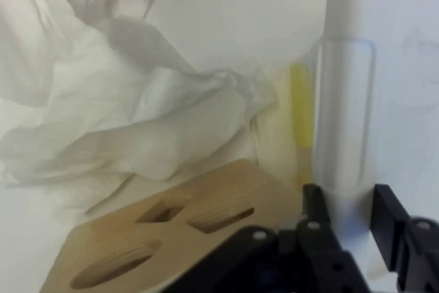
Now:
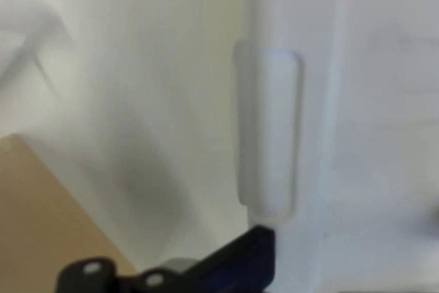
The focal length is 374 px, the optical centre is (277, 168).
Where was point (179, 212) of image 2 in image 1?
hidden
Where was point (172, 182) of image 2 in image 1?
hidden
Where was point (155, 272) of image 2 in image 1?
on the gripper
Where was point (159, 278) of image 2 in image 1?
on the gripper
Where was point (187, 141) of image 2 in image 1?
hidden
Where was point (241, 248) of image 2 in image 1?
on the gripper
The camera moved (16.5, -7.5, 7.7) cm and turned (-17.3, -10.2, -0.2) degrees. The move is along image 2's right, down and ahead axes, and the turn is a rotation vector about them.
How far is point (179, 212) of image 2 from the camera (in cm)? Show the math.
Same point in image 1: hidden, so can't triangulate
Estimated depth ≈ 26.4 cm
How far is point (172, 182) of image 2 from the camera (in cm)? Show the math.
Same point in image 1: hidden, so can't triangulate
Estimated depth ≈ 25.2 cm
